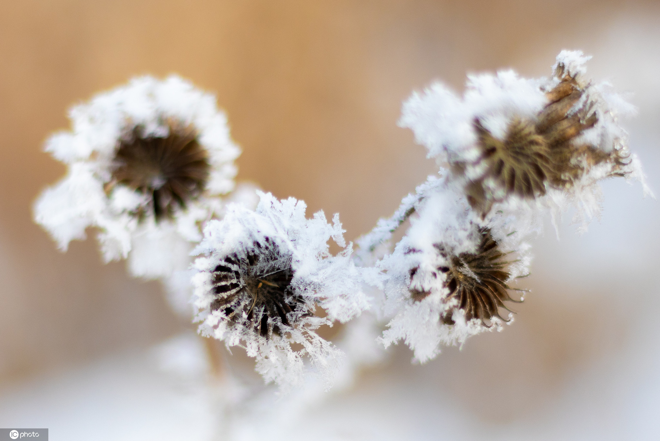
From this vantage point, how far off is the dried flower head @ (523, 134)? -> 4.3 cm
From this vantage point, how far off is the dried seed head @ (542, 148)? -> 4.3 cm
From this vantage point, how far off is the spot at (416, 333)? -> 5.1 cm
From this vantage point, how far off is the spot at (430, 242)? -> 4.7 cm
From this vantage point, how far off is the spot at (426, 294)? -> 4.9 cm
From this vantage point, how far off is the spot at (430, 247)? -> 4.7 cm
